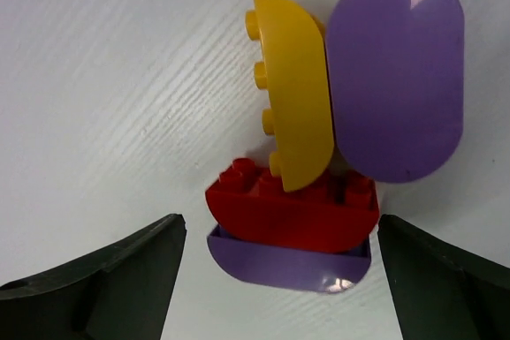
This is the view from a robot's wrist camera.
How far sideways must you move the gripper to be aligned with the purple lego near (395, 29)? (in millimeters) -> From here, 33 mm to the right.
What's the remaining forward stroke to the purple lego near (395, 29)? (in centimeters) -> Around 1.3 cm forward.
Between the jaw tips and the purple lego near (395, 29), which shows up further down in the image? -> In the image, the jaw tips appear further down.
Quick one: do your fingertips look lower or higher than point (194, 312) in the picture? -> The fingertips are higher in the picture.
